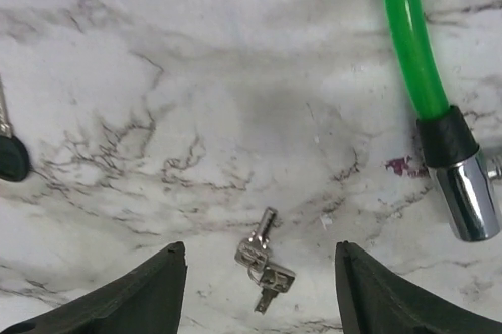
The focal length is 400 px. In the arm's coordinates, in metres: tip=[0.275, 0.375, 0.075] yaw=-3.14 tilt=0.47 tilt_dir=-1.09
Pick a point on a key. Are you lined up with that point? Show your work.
Key: pixel (253, 254)
Going straight down, the gripper lands at: (292, 190)
Offset right in the image: about -0.023 m
Offset up in the image: about -0.042 m
Image right, in the arm's axes = (cos(yaw), sin(yaw)) = (cos(-3.14), sin(-3.14)) = (-1.000, -0.002)
Image up, in the arm's axes = (-sin(yaw), cos(yaw)) = (0.002, -1.000)
Move = offset right * image right + offset up * image up = -0.023 * (-1.000, -0.002) + (-0.042) * (0.002, -1.000) = (0.023, 0.042) m
Target = tip + move = (0.275, 0.375) + (0.023, 0.042) = (0.298, 0.417) m
Length of the move = sqrt(0.023^2 + 0.042^2) = 0.048 m
Lined up (within 0.02 m)? 0.048 >= 0.02, so no
